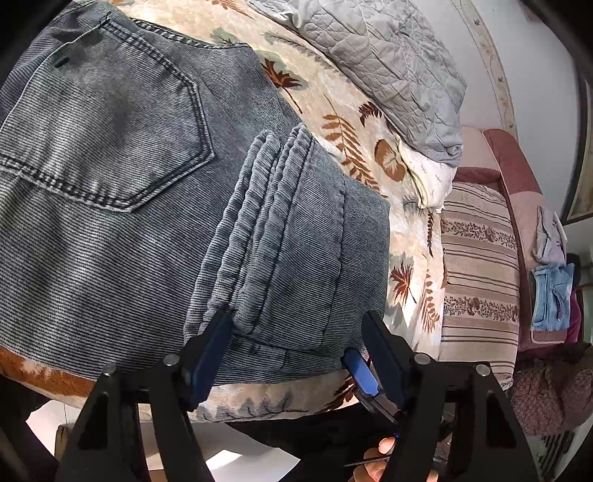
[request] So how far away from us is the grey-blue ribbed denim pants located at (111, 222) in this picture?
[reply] 7.4cm
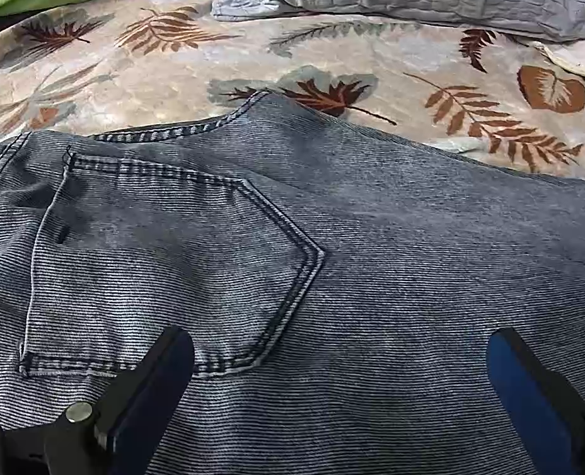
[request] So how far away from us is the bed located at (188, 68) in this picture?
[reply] 33.7cm
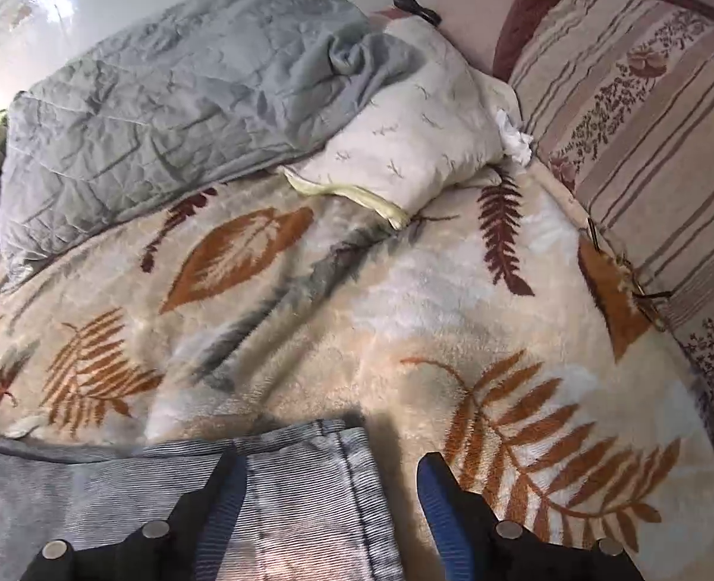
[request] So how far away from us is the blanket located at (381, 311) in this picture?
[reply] 25.6cm
